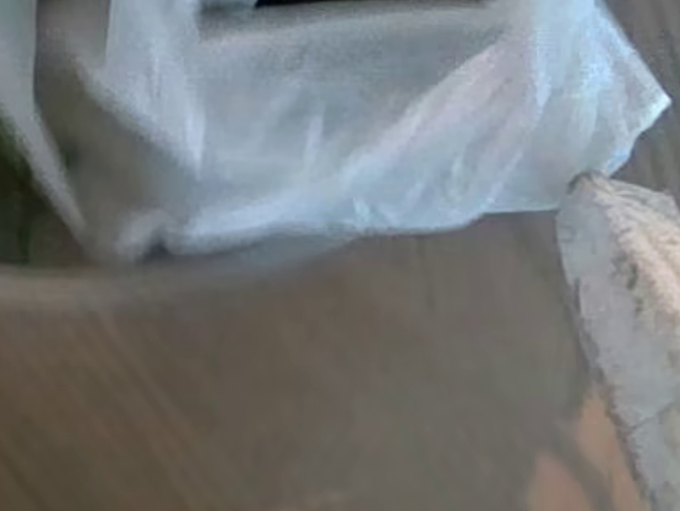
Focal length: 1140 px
depth of the spot at (90, 370)
In cm, please.

58.0 centimetres

Camera-to-spot at (226, 366) range? In cm, please.

58.2 centimetres

How far apart, point to point, are the spot at (507, 430) and the spot at (90, 370)? In cm, please.

21.2 centimetres

What's the range from the camera to the spot at (75, 352)? In cm, please.

57.5 centimetres

If I drew a straight line from the spot at (27, 375) to the spot at (350, 430), how long would it be? In cm, please.

16.9 centimetres

Find the real distance, not the image one, between the spot at (226, 366) and the spot at (75, 352). In cm, please.

7.8 centimetres

what depth is the spot at (507, 430) at
In cm, please.

60.5 centimetres

